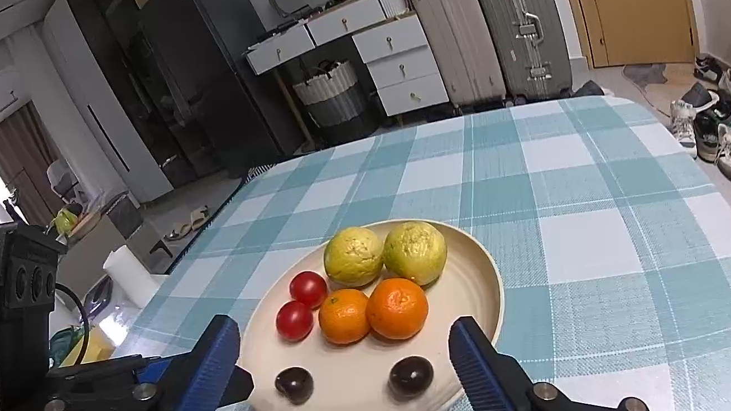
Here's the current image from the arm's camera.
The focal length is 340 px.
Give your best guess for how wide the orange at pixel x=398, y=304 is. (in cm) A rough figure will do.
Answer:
4
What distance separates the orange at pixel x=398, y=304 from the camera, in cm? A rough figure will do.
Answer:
21
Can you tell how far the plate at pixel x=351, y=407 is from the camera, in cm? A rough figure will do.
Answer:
20
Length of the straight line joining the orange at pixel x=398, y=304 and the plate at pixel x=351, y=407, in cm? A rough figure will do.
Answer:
7
